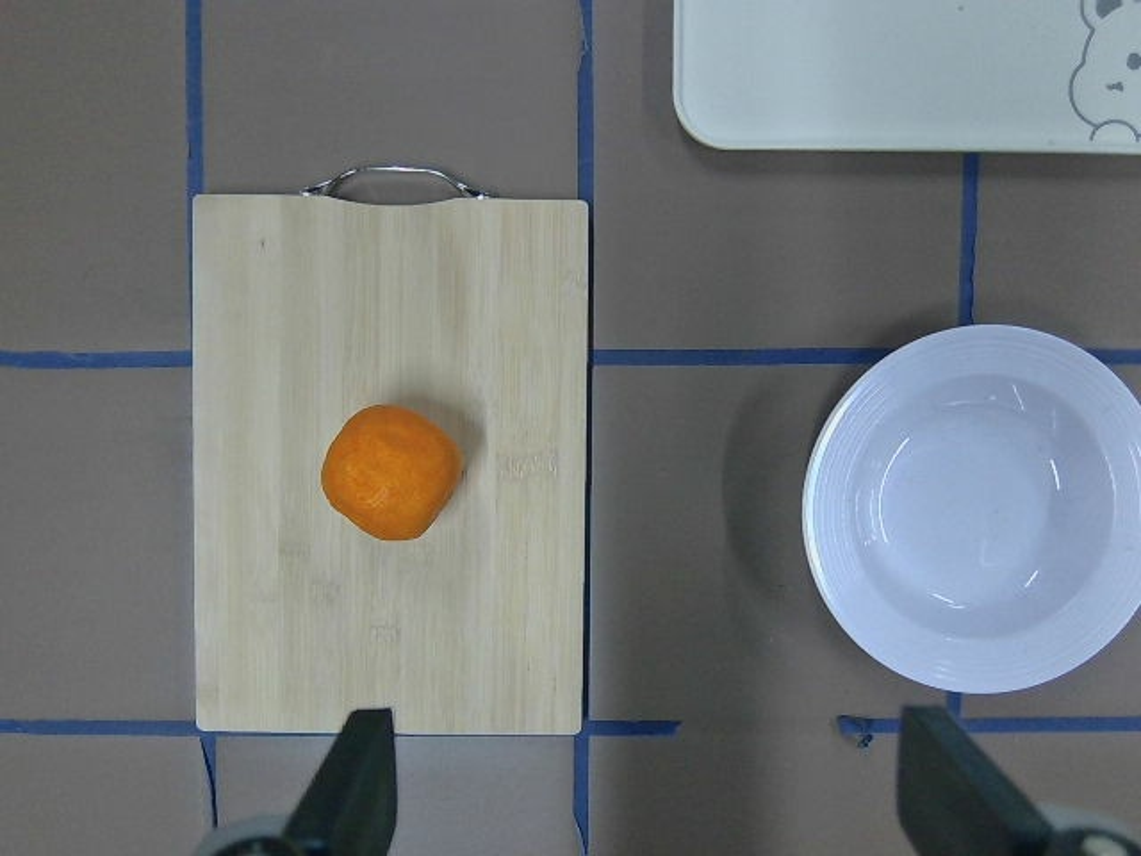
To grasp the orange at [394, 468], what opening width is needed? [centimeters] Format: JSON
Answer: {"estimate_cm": 6.8}
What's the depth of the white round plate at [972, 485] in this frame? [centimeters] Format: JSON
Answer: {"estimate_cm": 52.7}
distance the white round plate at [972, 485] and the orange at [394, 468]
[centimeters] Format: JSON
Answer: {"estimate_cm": 36.0}
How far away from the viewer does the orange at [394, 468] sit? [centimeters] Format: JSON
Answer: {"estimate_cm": 44.2}
